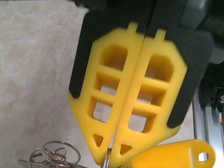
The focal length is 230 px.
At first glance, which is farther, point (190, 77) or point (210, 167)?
point (210, 167)

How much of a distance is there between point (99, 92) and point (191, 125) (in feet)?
1.132

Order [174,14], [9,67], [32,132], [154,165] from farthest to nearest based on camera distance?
[9,67] → [32,132] → [154,165] → [174,14]

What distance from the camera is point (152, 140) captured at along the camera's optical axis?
4.03 inches

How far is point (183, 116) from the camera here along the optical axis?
9.9cm

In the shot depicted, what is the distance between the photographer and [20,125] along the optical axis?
0.426 meters

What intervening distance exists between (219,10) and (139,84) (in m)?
0.054

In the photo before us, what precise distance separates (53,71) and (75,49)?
8.1 cm

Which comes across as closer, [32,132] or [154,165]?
[154,165]

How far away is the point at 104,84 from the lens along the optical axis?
11.4 cm

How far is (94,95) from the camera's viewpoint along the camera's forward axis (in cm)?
10.1

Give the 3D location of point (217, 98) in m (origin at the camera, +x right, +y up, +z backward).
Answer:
(0.188, -0.026, -0.424)

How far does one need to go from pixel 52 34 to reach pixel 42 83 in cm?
16.5

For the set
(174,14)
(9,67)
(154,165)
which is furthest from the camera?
(9,67)

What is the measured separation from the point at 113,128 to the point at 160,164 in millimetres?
35

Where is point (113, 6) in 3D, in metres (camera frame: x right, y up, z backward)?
(0.000, 0.034, -0.102)

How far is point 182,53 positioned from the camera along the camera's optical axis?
9.4 cm

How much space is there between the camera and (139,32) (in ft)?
0.312

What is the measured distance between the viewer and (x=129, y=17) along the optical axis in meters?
0.095

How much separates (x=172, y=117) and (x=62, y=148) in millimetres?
321

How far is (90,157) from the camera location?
1.246 ft

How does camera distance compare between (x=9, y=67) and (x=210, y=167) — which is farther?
(x=9, y=67)

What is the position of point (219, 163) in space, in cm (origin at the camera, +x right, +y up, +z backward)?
(16.7, -12.3, -36.4)
